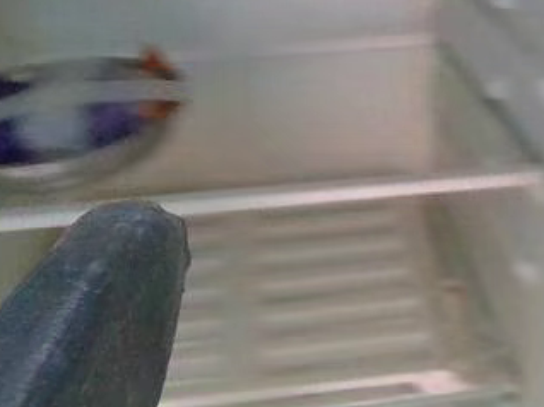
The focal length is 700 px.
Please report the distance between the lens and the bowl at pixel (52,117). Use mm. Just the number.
442
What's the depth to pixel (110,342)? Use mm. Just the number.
74
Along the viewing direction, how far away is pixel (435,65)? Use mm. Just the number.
608
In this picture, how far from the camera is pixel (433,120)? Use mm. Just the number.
638
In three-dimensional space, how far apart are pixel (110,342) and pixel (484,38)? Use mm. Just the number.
464
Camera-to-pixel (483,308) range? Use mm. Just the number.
543
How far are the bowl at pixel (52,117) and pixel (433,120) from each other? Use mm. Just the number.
348
